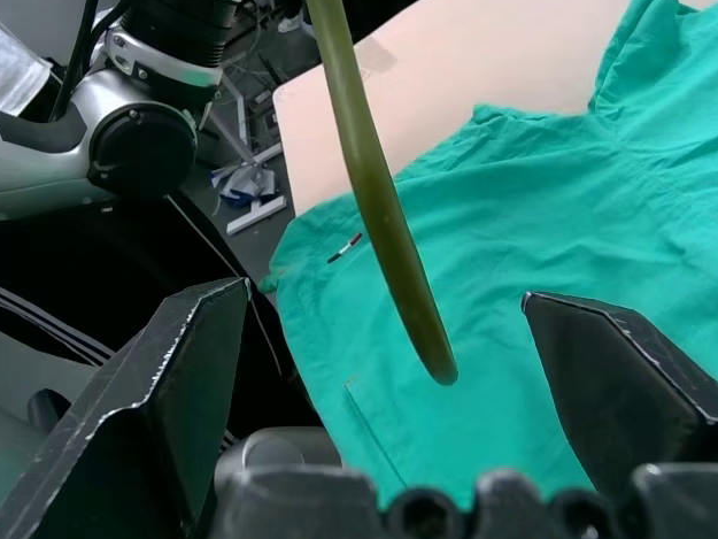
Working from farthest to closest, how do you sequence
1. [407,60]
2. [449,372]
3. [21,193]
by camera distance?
[407,60]
[21,193]
[449,372]

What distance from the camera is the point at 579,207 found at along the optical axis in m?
0.272

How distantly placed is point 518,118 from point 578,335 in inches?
11.48

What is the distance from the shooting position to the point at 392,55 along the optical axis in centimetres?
51.6

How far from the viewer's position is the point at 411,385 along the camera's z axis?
0.816ft

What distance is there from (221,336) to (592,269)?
221 millimetres

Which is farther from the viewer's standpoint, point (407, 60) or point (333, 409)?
point (407, 60)

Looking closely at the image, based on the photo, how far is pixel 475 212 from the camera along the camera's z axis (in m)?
0.309

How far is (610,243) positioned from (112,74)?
1.010 feet

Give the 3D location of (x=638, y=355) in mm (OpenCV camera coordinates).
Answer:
(41, 13, 67)

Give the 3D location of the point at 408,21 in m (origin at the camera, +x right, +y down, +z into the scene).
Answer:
(0.060, -0.301, 0.551)

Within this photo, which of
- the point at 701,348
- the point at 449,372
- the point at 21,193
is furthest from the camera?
the point at 21,193

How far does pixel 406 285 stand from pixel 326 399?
0.183 m

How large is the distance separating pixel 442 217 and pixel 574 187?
0.085 meters

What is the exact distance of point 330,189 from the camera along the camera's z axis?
40.8 cm

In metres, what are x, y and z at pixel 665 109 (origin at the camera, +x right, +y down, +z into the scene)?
(0.187, -0.097, 0.277)

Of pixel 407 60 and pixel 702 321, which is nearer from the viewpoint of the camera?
pixel 702 321

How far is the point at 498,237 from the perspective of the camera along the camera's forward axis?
0.289 meters

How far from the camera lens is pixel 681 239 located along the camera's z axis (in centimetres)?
22.7

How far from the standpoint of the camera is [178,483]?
6.4cm

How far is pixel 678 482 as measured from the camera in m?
0.050

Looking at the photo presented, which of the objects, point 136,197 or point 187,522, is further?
point 136,197

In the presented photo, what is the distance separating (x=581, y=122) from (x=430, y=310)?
0.896 feet
